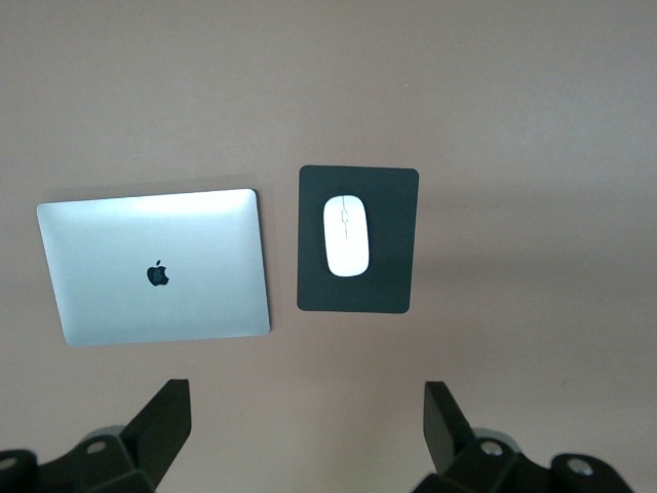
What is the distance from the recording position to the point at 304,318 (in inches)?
23.19

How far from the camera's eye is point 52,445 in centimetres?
62.5

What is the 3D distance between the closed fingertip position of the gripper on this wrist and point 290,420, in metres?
0.504

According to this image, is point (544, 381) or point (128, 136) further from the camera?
point (544, 381)

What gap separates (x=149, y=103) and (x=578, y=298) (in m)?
0.670

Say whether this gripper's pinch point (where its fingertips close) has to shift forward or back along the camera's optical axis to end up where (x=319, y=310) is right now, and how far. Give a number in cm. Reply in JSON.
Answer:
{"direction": "forward", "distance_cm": 42.3}

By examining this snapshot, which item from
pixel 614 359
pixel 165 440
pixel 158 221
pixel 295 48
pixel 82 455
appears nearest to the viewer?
pixel 82 455

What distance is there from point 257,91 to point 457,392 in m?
0.530

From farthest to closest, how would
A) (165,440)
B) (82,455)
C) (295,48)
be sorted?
(295,48) > (165,440) > (82,455)

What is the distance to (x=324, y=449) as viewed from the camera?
0.633 metres

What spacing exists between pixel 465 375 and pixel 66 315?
60.5 cm

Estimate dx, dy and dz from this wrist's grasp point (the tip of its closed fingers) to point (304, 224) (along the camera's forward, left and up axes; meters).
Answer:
(0.395, 0.028, 0.099)

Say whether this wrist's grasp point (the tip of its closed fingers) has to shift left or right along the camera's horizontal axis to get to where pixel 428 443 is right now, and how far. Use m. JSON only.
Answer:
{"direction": "right", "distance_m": 0.045}

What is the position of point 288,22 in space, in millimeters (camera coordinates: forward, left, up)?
(509, 55, 295)

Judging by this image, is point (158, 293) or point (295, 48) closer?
point (295, 48)

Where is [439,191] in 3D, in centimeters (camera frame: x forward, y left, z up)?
(55.5, -15.1, 8.3)

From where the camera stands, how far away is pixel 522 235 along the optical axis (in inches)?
22.40

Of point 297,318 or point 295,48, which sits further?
point 297,318

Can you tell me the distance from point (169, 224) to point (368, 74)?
13.24 inches

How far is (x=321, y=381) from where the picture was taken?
61.0 cm

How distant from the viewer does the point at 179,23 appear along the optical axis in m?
0.508

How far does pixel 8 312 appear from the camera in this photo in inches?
22.85

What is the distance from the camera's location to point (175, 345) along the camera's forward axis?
0.595m

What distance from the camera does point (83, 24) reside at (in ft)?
1.661

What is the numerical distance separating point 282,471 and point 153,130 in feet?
1.819

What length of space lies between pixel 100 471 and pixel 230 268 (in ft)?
1.569

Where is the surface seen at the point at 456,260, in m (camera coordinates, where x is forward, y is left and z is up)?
(0.574, -0.180, -0.014)
